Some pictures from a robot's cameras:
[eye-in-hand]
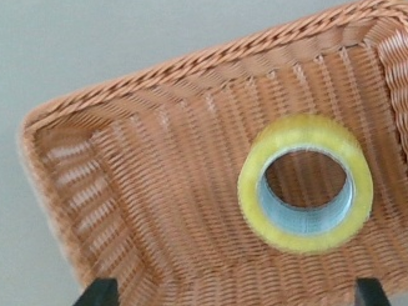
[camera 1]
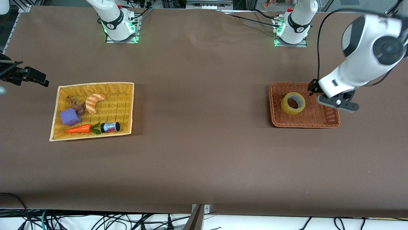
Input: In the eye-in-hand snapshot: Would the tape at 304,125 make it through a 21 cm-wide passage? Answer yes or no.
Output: yes
